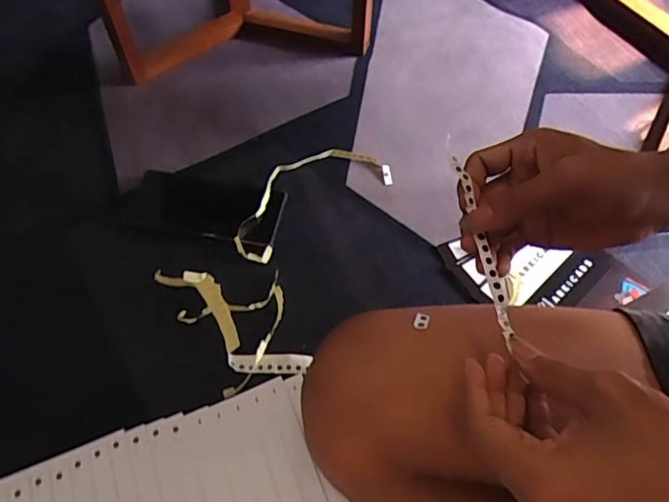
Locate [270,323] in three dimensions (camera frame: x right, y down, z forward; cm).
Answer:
(-6.2, 7.1, 50.4)

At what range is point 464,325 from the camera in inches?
14.26

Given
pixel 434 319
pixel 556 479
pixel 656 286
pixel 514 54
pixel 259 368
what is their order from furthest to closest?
pixel 514 54, pixel 656 286, pixel 259 368, pixel 434 319, pixel 556 479

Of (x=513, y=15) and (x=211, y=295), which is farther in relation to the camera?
(x=513, y=15)

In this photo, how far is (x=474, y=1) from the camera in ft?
2.755

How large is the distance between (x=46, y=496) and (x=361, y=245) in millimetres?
358

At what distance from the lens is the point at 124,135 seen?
2.225 ft

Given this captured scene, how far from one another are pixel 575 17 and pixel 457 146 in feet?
1.141

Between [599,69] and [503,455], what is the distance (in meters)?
0.658

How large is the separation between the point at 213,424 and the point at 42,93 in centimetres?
54.5

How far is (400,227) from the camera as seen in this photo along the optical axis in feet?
1.881

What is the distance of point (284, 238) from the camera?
558 mm

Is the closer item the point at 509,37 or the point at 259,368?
the point at 259,368

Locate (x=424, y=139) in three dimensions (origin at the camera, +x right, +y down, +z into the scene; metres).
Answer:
(0.111, -0.138, 0.641)

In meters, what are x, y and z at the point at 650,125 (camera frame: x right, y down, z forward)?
(0.405, -0.161, 0.663)

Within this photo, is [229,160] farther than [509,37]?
No

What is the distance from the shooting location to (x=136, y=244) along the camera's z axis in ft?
1.875

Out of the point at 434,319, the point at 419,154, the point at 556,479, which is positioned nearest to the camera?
the point at 556,479

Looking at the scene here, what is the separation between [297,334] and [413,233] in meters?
0.172

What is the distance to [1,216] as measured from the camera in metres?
0.545

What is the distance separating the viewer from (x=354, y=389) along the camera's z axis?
1.145ft

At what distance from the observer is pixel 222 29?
81.0 centimetres

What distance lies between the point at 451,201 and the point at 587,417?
36.1cm
